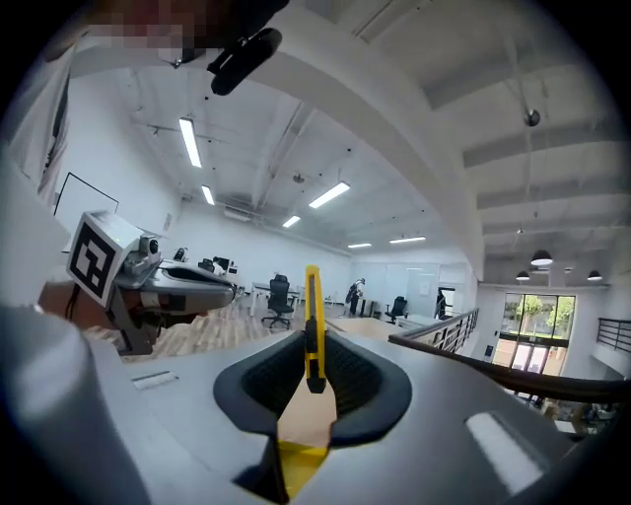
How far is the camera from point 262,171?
9.927ft

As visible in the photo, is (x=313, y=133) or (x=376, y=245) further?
(x=376, y=245)

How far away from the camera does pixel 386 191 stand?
3403mm

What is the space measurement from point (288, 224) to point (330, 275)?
290.3 cm

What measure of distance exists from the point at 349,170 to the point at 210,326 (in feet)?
13.723

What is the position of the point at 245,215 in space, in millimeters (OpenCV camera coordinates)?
(-2521, -1453, 4957)

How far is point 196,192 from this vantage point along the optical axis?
4.301m

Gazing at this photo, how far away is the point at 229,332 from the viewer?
2.265 m

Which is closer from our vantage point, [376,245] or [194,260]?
[194,260]

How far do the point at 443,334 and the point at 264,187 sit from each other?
487.2cm

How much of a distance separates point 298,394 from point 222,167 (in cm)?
449.0

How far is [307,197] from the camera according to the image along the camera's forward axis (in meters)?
4.438

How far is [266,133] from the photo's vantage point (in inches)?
84.41

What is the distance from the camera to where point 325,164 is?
2.913m

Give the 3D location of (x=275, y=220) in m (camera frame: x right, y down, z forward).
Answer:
(-1.490, -1.331, 5.391)

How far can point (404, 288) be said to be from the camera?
4705 mm

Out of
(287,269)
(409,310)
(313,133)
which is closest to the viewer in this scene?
(313,133)
